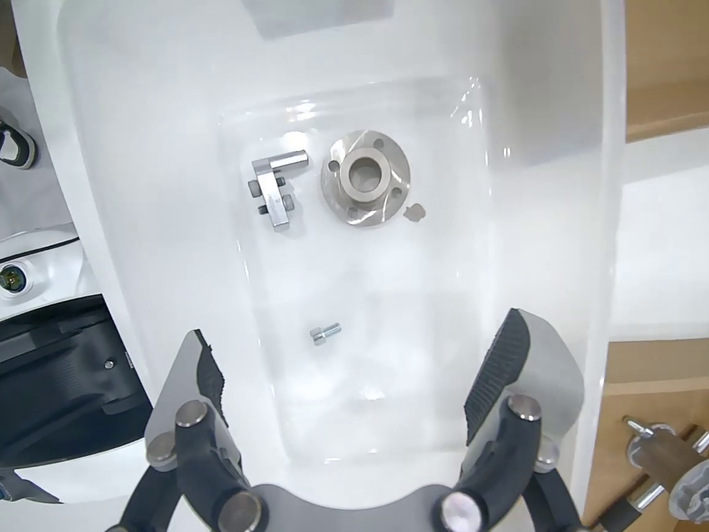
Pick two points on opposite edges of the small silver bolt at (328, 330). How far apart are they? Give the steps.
Real size ≈ 2.3 cm
Endpoints: (312, 339), (339, 325)
Size in the image = √((339 - 312)² + (339 - 325)²) = 30 px
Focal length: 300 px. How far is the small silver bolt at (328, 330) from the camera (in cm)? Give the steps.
Distance = focal length × real size / size in the image = 300 × 2.3 / 30 = 23.0 cm
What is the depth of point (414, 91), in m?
0.177
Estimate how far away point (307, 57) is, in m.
0.174
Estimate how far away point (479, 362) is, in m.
0.224
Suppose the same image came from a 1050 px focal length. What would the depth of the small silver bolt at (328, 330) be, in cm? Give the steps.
Distance = focal length × real size / size in the image = 1050 × 2.3 / 30 = 80.5 cm
